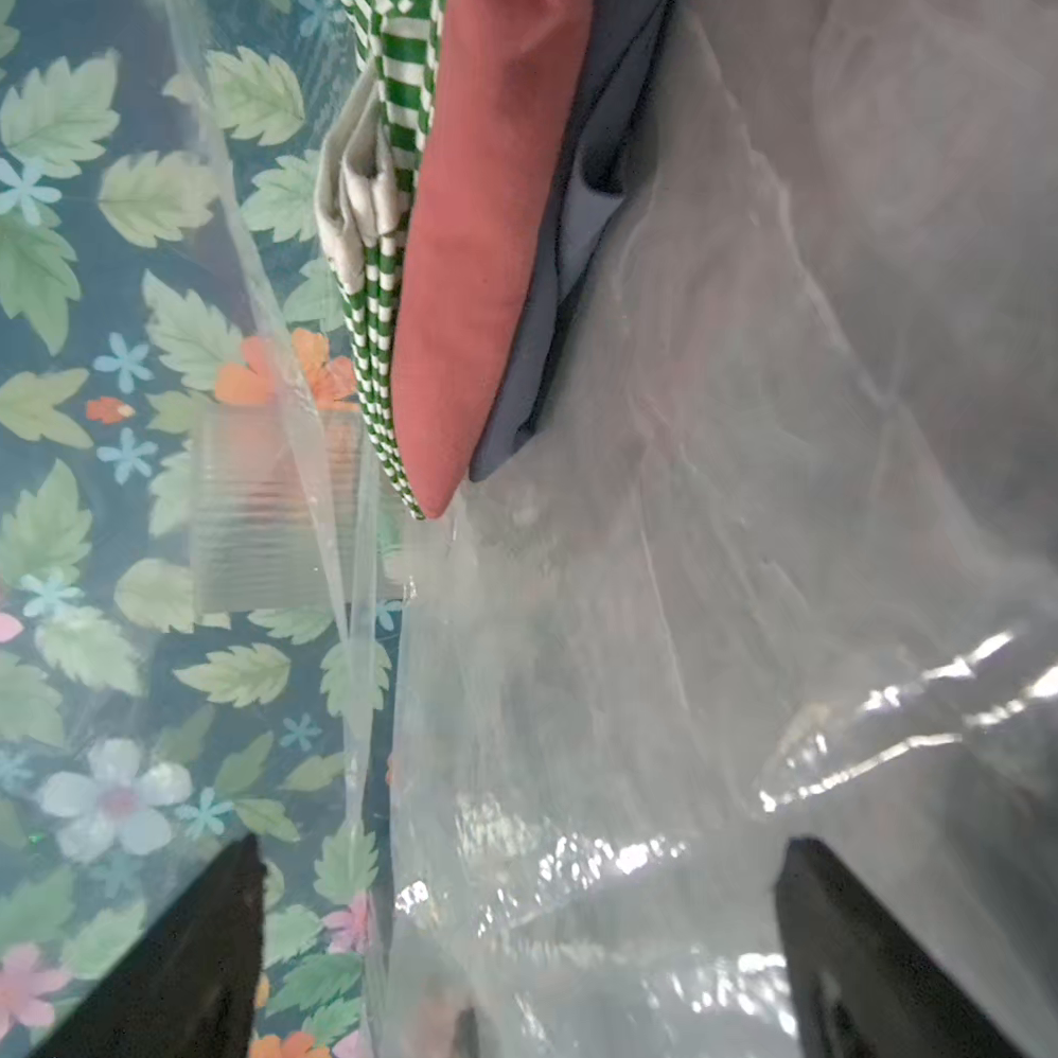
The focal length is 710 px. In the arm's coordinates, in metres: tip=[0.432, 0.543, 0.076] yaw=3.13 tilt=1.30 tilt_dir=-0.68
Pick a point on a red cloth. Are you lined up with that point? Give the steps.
Red cloth: pixel (515, 27)
Going straight down, the gripper lands at: (819, 844)
Offset right in the image ≈ -0.008 m
Offset up in the image ≈ 0.129 m
Image right, in the arm's axes = (cos(yaw), sin(yaw)) = (cos(3.13), sin(3.13)) = (-1.000, 0.012)
Image up, in the arm's axes = (-sin(yaw), cos(yaw)) = (-0.012, -1.000)
Move = offset right × image right + offset up × image up = -0.008 × (-1.000, 0.012) + 0.129 × (-0.012, -1.000) = (0.006, -0.129) m
Goal = tip + move = (0.432, 0.543) + (0.006, -0.129) = (0.438, 0.414) m
Distance to move = √(0.006² + (-0.129)²) = 0.129 m
Lined up (within 0.02 m)? 0.129 ≥ 0.02, so no
